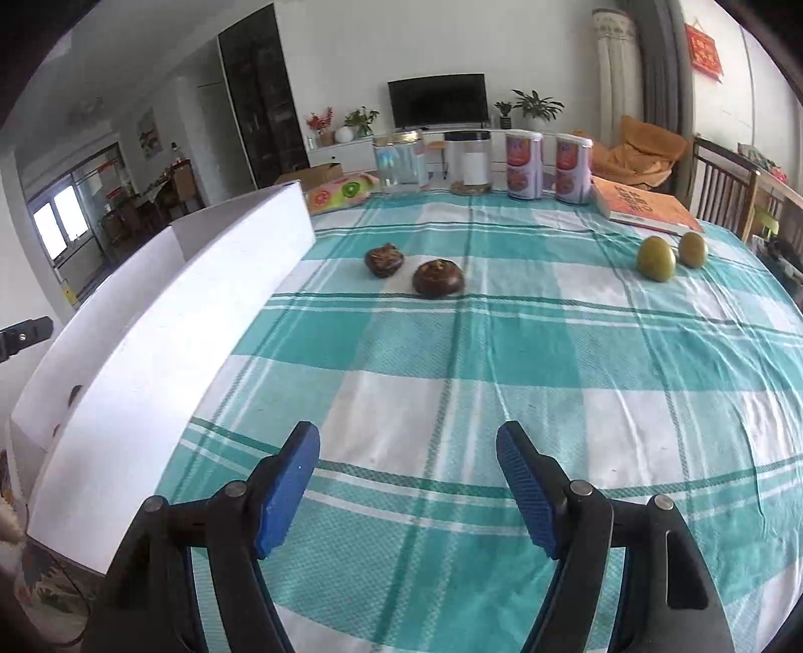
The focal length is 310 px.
Is it untrue that the gold lid is not right of the book?
Answer: no
With sorted(objs, key=lambda o: -o.x), would the book appear before or after a detection at the image's centre column?
Answer: before
If your eyes travel up the frame, which of the dark brown fruit seen at 439,277 or the gold lid is the final one they meet?
Answer: the gold lid
Would the camera flash's light be stronger by the time it reached the dark brown fruit seen at 439,277 than at the gold lid?
Answer: yes
After turning the picture upside down, would the dark brown fruit seen at 439,277 end up nearer the top edge than the gold lid?
Answer: yes
